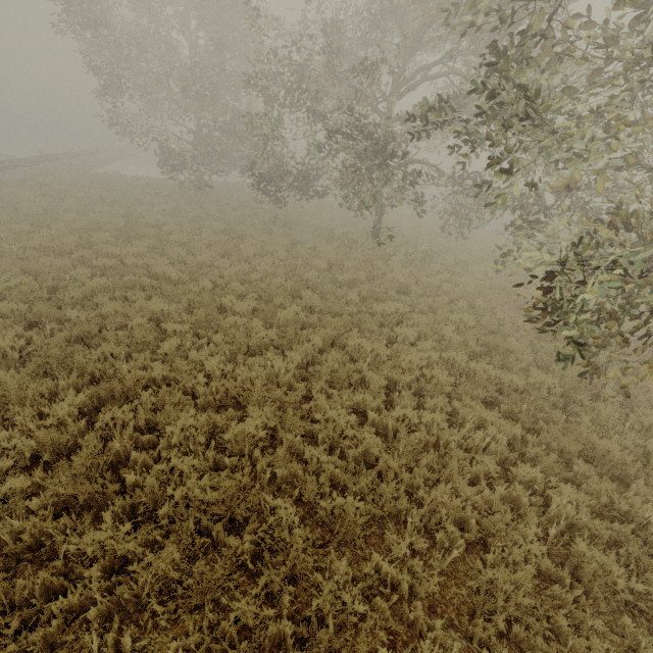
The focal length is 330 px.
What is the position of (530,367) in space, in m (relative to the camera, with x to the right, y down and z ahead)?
(4.72, 0.96, 7.58)

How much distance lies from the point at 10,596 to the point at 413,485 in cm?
475

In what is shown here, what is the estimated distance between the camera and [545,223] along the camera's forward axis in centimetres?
899

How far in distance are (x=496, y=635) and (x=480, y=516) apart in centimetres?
133

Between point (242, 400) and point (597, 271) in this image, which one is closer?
point (597, 271)

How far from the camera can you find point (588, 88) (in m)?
4.93

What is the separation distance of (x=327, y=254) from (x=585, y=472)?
10.5m

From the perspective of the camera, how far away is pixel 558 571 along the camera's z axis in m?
3.99

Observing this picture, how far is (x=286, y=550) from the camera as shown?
146 inches

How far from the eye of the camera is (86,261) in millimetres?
10680

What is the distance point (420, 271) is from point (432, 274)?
34.2 inches

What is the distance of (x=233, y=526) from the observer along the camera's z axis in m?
4.21

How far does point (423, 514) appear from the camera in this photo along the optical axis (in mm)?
4258

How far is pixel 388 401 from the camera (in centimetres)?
668

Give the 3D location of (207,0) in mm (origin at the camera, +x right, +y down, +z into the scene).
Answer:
(-6940, -19033, 19062)

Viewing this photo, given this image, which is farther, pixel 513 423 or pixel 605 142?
pixel 513 423

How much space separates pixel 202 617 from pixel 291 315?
20.7ft

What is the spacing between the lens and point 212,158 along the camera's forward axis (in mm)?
22109

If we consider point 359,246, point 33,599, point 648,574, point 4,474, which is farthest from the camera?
point 359,246

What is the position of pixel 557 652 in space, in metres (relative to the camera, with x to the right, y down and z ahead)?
(2.43, 3.43, 3.44)

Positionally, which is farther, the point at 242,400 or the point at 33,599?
the point at 242,400

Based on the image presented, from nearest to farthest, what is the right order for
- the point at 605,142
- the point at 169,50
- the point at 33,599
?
the point at 33,599
the point at 605,142
the point at 169,50
